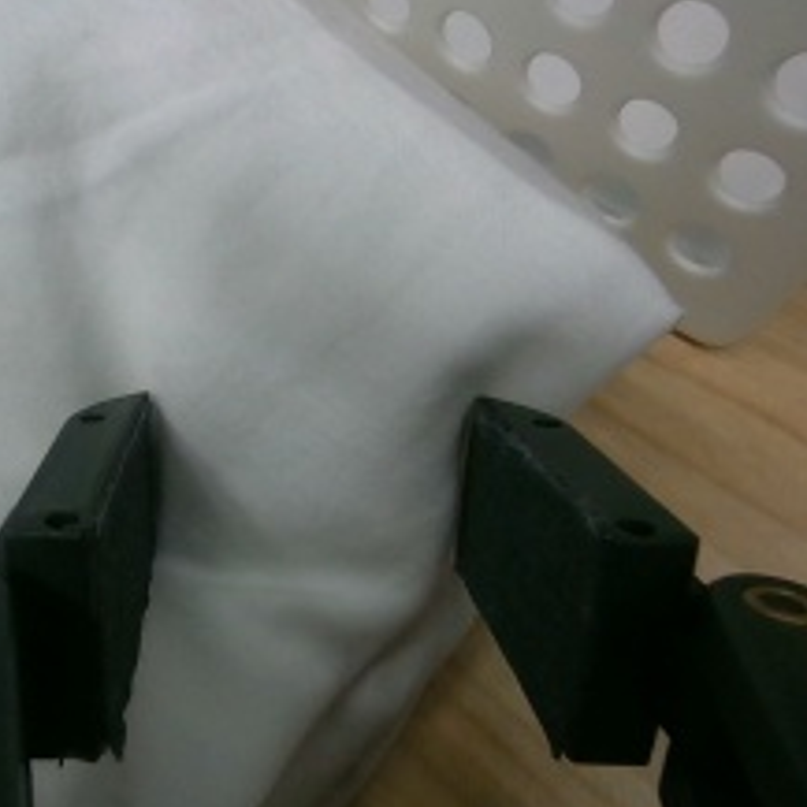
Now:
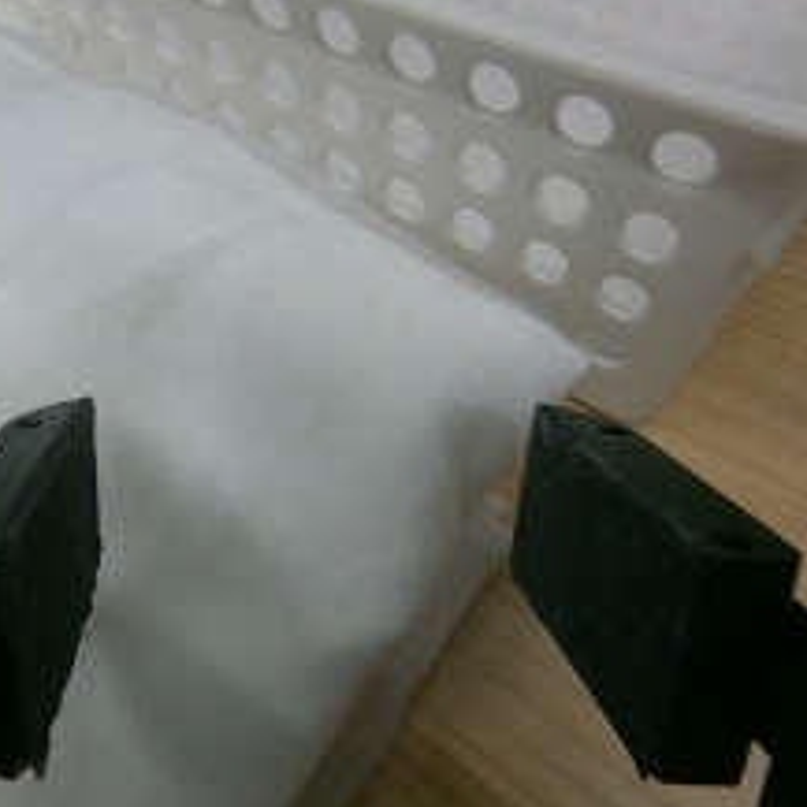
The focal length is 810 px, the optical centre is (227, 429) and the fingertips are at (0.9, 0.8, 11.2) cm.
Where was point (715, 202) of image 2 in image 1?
out of view
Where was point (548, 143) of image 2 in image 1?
out of view
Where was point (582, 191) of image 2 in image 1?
[724, 22]
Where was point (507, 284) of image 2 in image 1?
[584, 167]
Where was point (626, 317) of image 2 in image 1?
[746, 209]
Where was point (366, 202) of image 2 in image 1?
[409, 52]
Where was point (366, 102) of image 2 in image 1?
out of view
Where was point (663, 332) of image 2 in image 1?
[795, 228]
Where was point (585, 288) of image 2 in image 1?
[696, 167]
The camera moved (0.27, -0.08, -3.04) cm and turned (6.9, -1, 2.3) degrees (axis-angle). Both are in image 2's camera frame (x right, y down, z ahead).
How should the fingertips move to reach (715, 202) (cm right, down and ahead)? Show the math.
In image 1: out of view, so can't triangulate
Depth ≈ 12.0 cm
Right of the camera = (x - centre x) × depth / focal length = (715 - 227) × 12.0 / 810 = 7.2 cm
Down from the camera = (y - centre y) × depth / focal length = (202 - 429) × 12.0 / 810 = -3.4 cm
From the fingertips = (right, down, depth) - fingertips = (7.2, -3.4, 12.0) - (0.9, 0.8, 11.2) = (6.3, -4.2, 0.8) cm
Would closing now pinch that exact spot? no
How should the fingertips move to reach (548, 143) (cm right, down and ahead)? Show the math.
In image 1: out of view, so can't triangulate
Depth ≈ 13.2 cm
Right of the camera = (x - centre x) × depth / focal length = (548 - 227) × 13.2 / 810 = 5.2 cm
Down from the camera = (y - centre y) × depth / focal length = (143 - 429) × 13.2 / 810 = -4.7 cm
From the fingertips = (right, down, depth) - fingertips = (5.2, -4.7, 13.2) - (0.9, 0.8, 11.2) = (4.3, -5.5, 2.0) cm
Would closing now pinch that exact spot? no
